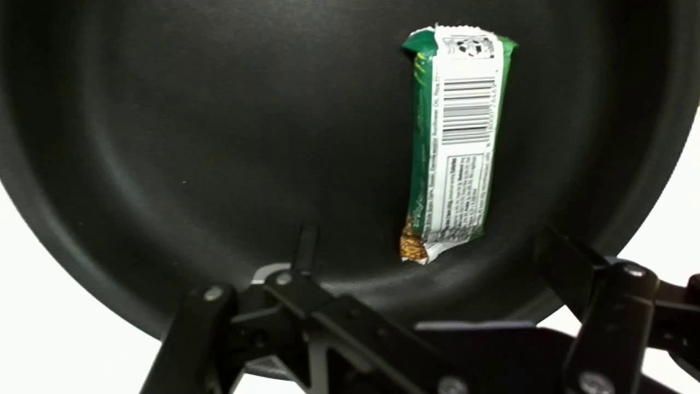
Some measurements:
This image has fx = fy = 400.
How far is pixel (676, 41) from me, looking through this camera? Reply in plain English.
15.6 cm or so.
depth from camera for pixel (620, 239)
Reply in plain English.
The camera is 19.3 cm from pixel (620, 239).
In this picture, how far from the camera is pixel (684, 357)? Reply in plain English.
The camera is 10.9 cm from pixel (684, 357).
